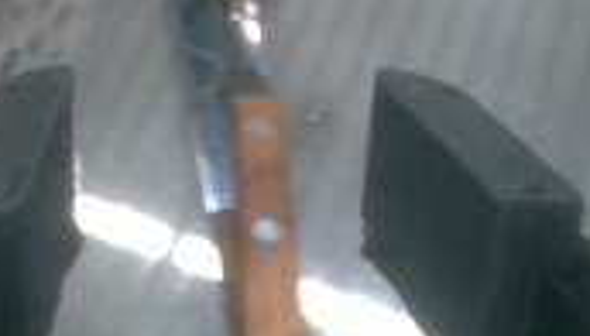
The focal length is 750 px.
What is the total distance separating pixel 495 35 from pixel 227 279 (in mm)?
111

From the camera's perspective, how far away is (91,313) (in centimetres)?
19.2

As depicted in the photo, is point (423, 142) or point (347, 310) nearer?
point (423, 142)

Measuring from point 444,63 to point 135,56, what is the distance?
0.092 m

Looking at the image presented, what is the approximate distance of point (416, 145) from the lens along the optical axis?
0.091 metres

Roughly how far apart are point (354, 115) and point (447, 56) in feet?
0.115

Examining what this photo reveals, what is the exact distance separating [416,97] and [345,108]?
12.8cm

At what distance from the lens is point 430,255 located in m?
0.090

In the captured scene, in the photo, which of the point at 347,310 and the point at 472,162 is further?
the point at 347,310

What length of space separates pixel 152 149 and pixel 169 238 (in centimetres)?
2.6

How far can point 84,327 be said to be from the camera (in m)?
0.191

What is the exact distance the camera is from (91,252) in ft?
0.649

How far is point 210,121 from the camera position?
21.1 centimetres

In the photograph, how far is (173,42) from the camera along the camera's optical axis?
0.224m

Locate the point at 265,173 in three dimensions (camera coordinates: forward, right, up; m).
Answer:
(0.185, -0.008, -0.001)

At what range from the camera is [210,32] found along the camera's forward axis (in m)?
0.223

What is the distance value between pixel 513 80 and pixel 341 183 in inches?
2.42

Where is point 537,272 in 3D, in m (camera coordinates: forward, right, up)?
(0.078, 0.022, -0.010)

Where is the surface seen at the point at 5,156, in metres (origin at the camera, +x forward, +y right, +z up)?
(0.077, -0.031, 0.001)

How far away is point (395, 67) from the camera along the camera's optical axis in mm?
230
